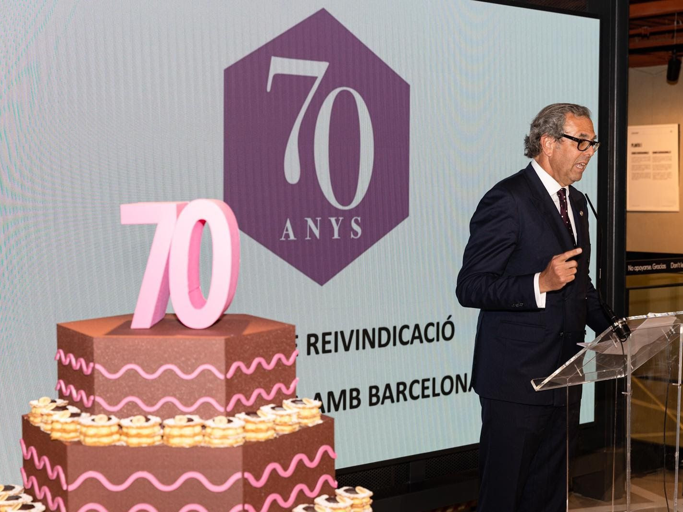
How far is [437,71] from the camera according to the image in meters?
3.70

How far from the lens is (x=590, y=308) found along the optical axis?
9.84 ft

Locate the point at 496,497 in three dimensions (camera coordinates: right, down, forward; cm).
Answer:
(49, 76, 275)

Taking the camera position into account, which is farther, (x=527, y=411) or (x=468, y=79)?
(x=468, y=79)

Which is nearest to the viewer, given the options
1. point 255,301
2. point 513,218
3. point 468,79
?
point 513,218

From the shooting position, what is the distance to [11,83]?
9.07ft

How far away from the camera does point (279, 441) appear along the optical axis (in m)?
1.77

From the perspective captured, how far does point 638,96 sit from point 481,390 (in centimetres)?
784

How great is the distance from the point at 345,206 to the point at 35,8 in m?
1.33

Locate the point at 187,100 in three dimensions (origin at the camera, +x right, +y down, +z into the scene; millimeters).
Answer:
(-545, -553, 3085)

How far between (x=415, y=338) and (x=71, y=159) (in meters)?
1.58

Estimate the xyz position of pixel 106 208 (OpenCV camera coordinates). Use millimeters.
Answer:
(-792, -161, 2931)

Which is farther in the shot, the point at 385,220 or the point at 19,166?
the point at 385,220

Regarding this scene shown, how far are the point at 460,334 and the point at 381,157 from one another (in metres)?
0.86

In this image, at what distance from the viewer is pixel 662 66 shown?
31.0 feet

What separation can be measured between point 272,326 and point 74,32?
4.89 feet

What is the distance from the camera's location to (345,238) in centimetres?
344

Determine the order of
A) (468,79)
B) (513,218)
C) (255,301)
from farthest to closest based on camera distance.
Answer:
(468,79) → (255,301) → (513,218)

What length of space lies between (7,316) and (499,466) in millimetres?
1624

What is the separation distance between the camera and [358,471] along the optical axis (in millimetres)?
3496

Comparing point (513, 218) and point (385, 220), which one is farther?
point (385, 220)

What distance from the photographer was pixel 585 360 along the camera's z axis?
2.25 metres

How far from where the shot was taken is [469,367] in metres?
3.82
